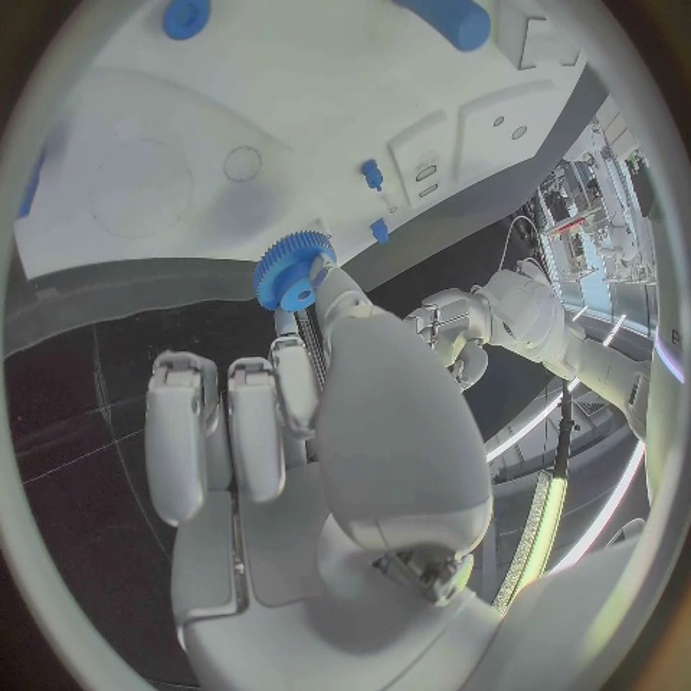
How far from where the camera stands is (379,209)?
22.7 cm

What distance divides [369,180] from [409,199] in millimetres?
105

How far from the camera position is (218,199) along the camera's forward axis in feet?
0.37

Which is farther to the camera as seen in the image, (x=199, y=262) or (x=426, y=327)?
(x=426, y=327)

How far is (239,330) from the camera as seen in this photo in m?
0.76

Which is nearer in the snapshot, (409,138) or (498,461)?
(409,138)

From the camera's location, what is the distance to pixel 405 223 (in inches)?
11.76

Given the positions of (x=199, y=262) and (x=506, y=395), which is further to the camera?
(x=506, y=395)

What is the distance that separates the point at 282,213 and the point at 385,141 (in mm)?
105

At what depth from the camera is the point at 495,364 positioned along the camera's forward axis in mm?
1033

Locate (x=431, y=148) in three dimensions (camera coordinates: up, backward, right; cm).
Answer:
(15.1, -13.8, 8.9)

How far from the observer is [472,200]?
0.923 ft

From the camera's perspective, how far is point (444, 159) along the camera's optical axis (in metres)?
0.15

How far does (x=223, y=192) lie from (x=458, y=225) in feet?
1.67

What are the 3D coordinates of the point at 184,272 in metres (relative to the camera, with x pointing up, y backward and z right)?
(0.061, -0.163, -0.162)

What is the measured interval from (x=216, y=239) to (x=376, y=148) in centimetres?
15.5

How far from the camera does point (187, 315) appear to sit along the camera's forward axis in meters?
0.59
